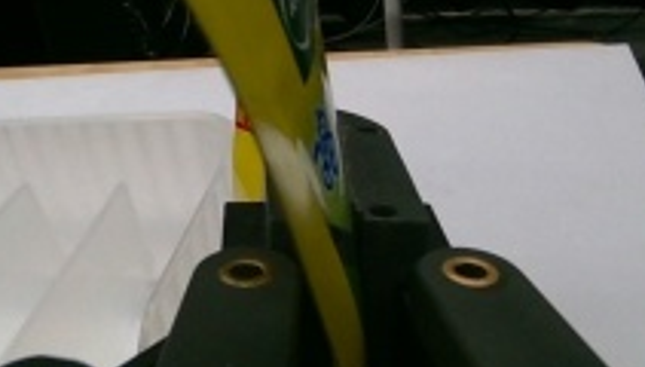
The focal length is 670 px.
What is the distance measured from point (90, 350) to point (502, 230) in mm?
205

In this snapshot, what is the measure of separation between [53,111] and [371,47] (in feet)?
5.123

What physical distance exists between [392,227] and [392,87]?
1.309 ft

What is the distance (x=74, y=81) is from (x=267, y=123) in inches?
21.39

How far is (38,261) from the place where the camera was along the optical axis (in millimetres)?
332

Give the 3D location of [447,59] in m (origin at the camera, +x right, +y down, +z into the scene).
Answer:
(0.092, -0.092, 0.497)

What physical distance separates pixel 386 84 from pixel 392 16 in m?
1.297

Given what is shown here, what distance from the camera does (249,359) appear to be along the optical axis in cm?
6.1

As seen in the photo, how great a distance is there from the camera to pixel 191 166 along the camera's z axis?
305 millimetres

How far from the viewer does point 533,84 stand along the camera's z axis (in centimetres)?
45.2

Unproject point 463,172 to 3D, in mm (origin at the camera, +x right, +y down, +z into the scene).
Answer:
(78, -7, 382)

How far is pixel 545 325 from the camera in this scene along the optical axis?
2.61 inches

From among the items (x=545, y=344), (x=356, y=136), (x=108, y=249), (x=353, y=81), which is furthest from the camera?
(x=353, y=81)

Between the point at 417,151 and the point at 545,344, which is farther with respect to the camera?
the point at 417,151

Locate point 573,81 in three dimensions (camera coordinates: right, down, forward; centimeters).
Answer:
(16.3, -6.8, 44.8)

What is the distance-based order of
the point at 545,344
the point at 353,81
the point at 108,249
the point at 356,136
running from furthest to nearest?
the point at 353,81 → the point at 108,249 → the point at 356,136 → the point at 545,344

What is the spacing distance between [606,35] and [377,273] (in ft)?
6.797

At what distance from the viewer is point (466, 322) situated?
0.218ft

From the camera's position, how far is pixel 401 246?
84 mm

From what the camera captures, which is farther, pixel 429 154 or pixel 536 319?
pixel 429 154

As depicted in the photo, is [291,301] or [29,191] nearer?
[291,301]

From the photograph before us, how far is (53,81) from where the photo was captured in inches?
22.33

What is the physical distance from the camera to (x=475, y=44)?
6.547 feet
